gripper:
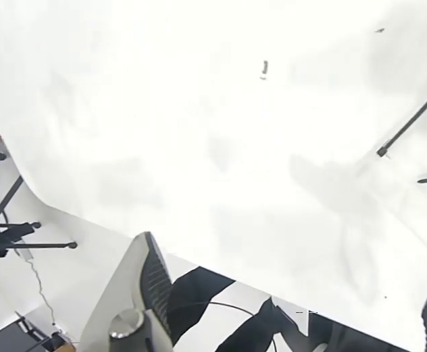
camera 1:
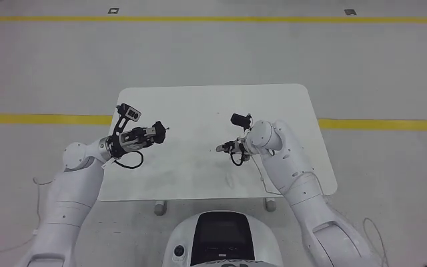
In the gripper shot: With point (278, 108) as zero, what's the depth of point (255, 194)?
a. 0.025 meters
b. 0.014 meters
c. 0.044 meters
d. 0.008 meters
c

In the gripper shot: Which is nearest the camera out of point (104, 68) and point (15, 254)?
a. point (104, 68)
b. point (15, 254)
a

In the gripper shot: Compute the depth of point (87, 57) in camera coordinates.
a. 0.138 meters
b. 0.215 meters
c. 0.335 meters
c

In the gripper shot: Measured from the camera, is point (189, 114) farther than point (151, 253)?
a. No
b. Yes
b

